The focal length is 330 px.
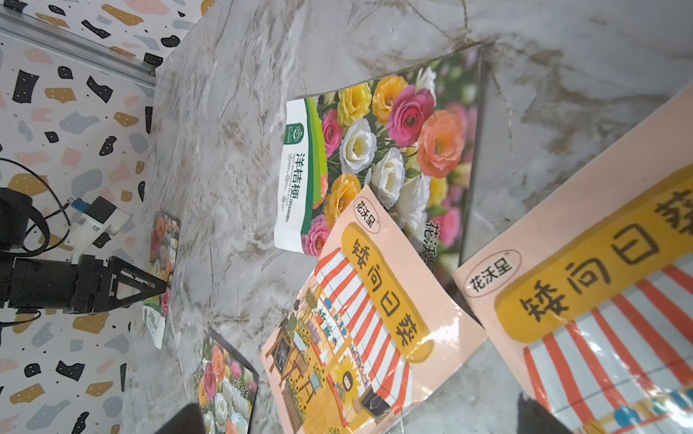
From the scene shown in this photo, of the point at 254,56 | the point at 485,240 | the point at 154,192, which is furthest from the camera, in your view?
the point at 154,192

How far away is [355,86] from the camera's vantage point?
0.233 meters

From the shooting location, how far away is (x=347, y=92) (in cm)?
23.9

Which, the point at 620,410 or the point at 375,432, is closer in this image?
the point at 620,410

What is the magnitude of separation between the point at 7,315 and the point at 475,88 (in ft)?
2.590

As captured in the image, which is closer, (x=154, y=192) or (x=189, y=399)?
(x=189, y=399)

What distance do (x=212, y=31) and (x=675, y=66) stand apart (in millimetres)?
491

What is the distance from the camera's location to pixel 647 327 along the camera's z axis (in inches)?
4.18

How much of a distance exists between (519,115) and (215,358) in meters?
0.336

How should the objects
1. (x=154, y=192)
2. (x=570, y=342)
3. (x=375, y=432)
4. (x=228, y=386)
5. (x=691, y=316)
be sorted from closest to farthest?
(x=691, y=316) → (x=570, y=342) → (x=375, y=432) → (x=228, y=386) → (x=154, y=192)

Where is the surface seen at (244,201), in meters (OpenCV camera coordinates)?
(-0.102, -0.014, 0.337)

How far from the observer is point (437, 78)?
18.3 centimetres

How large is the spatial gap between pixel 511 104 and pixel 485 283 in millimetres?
79

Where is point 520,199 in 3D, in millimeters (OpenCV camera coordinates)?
(79, -7, 144)

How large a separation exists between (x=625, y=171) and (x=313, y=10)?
260 mm

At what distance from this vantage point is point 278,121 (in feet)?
1.004

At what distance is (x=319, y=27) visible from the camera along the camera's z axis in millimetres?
276

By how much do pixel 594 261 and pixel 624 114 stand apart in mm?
53

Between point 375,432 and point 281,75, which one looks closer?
point 375,432

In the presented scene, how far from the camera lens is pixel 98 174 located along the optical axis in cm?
66.3

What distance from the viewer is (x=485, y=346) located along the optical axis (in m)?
0.146

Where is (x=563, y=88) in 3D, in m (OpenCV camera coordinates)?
(0.093, -0.051, 0.137)

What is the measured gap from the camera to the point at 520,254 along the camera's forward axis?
0.140 metres
